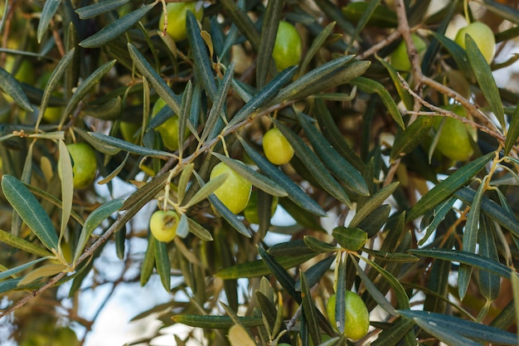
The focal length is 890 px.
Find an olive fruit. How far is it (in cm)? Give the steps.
Position in the image: (455, 136)
Edge pixels: (451, 106), (458, 160)
Apparent span = √((458 - 451)² + (160 - 106)²) = 54 px
Actual span ≈ 2.7 cm
Depth = focal length · actual span / apparent span = 890 · 2.7 / 54 = 44.5 cm
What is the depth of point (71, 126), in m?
0.426
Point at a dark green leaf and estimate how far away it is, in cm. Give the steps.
Position in the image: (485, 80)
Edge pixels: (466, 35), (505, 127)
Apparent span = √((505 - 466)² + (127 - 35)²) = 100 px
Actual span ≈ 4.2 cm
Depth = focal length · actual span / apparent span = 890 · 4.2 / 100 = 37.4 cm
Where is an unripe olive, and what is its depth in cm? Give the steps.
Position in the image: (232, 188)
Edge pixels: (218, 163), (243, 209)
Apparent span = √((243 - 218)² + (209 - 163)²) = 52 px
Actual span ≈ 2.1 cm
Depth = focal length · actual span / apparent span = 890 · 2.1 / 52 = 35.9 cm
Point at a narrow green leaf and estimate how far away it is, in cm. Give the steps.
Position in the image: (470, 239)
Edge pixels: (460, 298), (485, 177)
Apparent span = √((485 - 460)² + (298 - 177)²) = 124 px
Actual span ≈ 4.8 cm
Depth = focal length · actual span / apparent span = 890 · 4.8 / 124 = 34.5 cm
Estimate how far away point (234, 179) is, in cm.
35.9
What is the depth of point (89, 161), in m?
0.420
